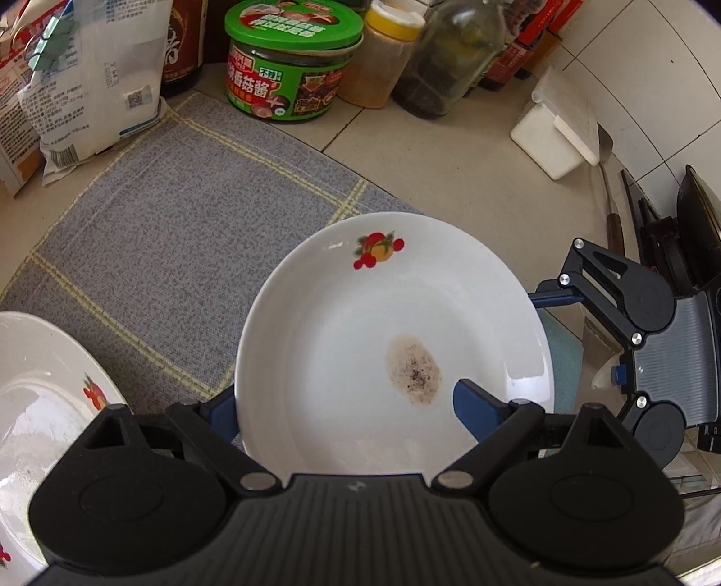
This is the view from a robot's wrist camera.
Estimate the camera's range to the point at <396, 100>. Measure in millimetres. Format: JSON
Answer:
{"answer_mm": 279}
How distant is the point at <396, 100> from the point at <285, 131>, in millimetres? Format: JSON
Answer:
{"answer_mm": 125}
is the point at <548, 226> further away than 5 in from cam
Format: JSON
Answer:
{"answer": true}
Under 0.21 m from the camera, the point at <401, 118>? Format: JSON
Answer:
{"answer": false}
